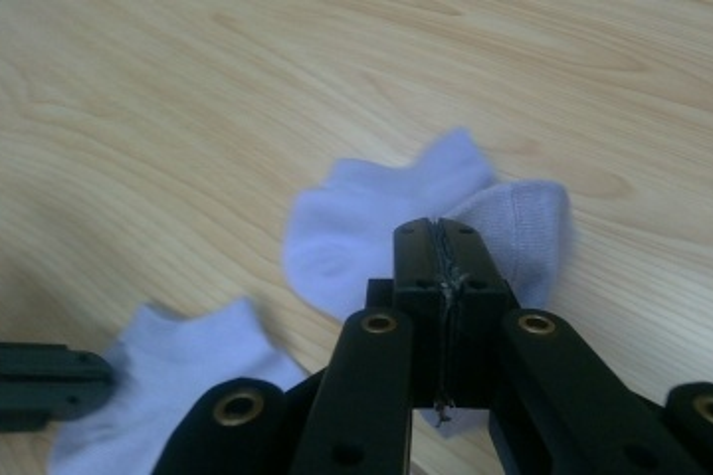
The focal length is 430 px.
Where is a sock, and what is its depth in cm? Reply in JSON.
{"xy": [175, 355], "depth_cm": 17.9}
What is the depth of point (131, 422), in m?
0.174
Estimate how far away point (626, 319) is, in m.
0.160
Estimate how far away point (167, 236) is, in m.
0.212
